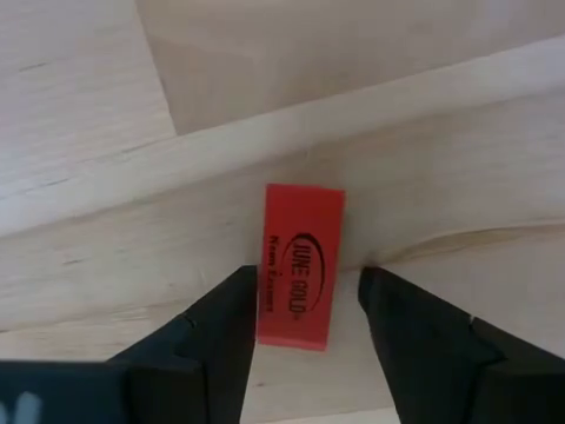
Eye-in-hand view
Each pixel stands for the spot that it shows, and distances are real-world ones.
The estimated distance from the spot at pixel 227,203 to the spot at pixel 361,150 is 3 cm.
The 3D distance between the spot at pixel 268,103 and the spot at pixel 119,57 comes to 3 cm.
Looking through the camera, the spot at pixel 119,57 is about 8 cm away.
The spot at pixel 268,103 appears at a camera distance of 8 cm.
